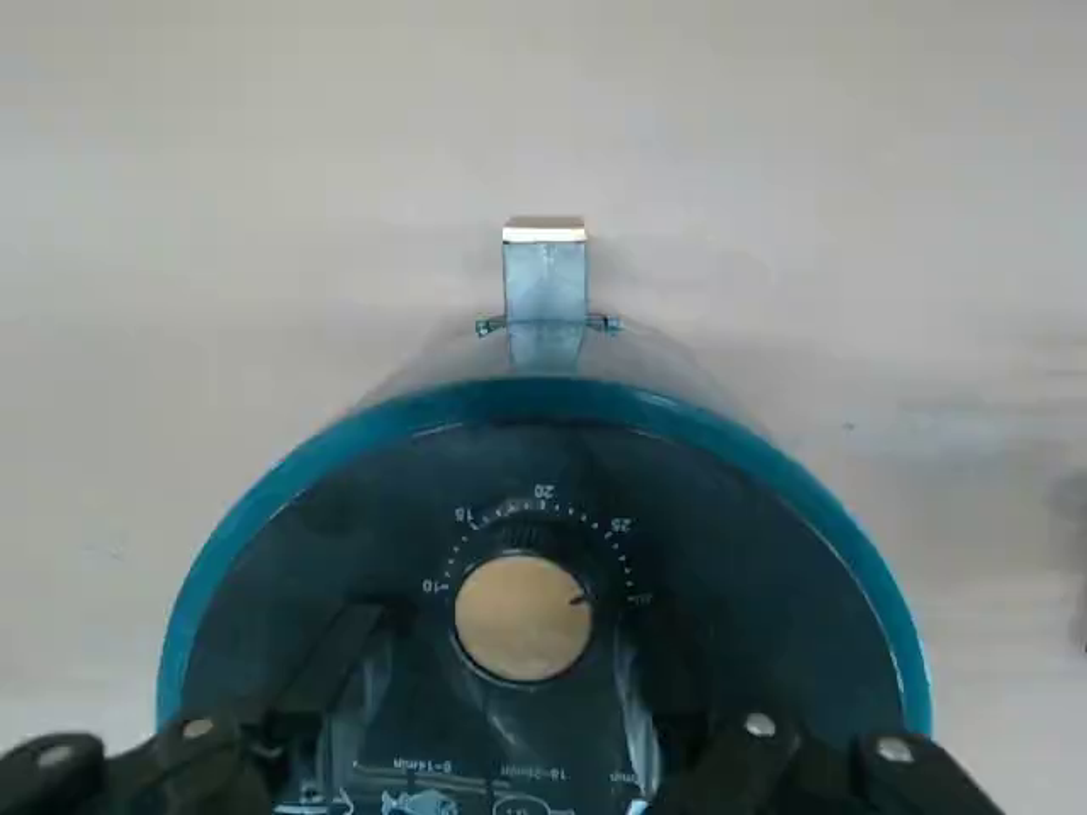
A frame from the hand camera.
Operator: Let me know whether the smooth brass-coloured knob exceeds 68 mm in width.
Robot: Nope.
Operator: Find the depth of the smooth brass-coloured knob.
Robot: Around 144 mm.
